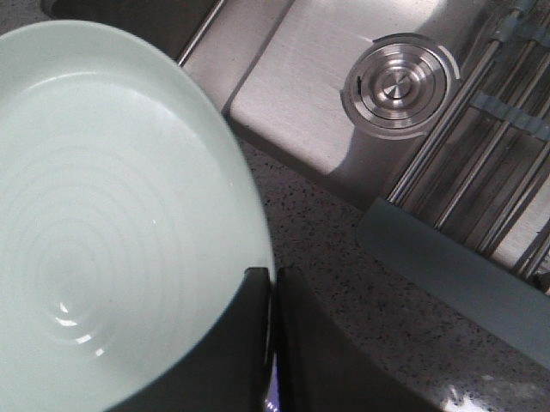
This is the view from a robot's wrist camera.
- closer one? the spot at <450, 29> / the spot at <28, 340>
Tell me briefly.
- The spot at <28, 340> is closer to the camera.
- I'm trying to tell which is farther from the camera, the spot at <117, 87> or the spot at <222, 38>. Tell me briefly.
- The spot at <222, 38> is more distant.
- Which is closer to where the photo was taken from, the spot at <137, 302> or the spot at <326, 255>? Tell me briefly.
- The spot at <137, 302> is nearer.
